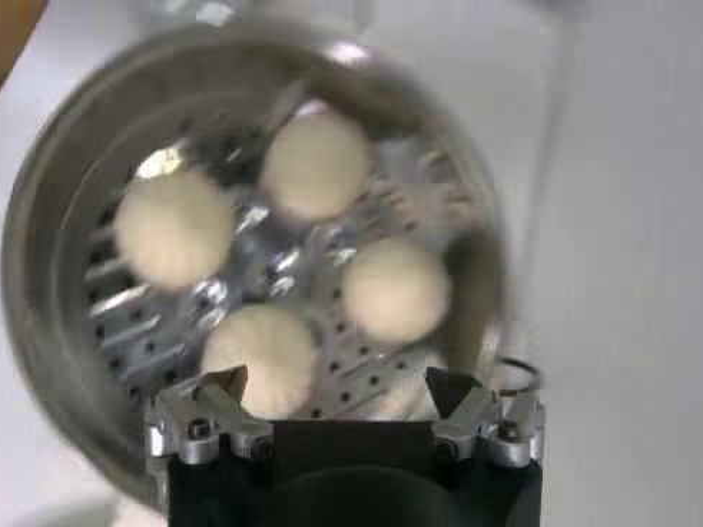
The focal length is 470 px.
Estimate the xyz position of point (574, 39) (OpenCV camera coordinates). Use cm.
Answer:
(31.1, -31.3, 67.7)

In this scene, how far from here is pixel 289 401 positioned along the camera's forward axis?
0.920 feet

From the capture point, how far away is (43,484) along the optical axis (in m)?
0.382

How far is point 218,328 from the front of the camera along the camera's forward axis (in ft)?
0.953

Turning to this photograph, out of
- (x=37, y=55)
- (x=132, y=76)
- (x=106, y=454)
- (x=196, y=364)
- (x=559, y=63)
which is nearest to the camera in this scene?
(x=106, y=454)

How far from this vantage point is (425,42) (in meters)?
0.601

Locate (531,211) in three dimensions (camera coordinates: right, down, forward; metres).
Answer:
(0.226, -0.066, 0.609)

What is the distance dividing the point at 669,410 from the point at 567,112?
0.373 meters

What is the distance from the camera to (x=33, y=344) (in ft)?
0.730

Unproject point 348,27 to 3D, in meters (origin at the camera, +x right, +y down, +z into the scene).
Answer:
(-0.004, -0.283, 0.564)

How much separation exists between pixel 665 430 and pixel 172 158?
532 millimetres

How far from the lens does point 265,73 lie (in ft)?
1.103

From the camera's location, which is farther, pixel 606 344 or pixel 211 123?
pixel 606 344

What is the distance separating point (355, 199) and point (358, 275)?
0.190 feet

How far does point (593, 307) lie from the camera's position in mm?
501

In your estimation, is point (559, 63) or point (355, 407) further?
point (559, 63)

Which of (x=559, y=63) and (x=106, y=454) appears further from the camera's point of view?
(x=559, y=63)

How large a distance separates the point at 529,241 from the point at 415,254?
1.072ft

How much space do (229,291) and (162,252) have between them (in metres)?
0.059

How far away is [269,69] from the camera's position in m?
0.331

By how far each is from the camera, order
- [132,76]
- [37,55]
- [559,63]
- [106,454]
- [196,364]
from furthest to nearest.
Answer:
[559,63]
[37,55]
[196,364]
[132,76]
[106,454]

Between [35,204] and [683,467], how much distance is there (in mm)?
609

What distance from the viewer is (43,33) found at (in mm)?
455
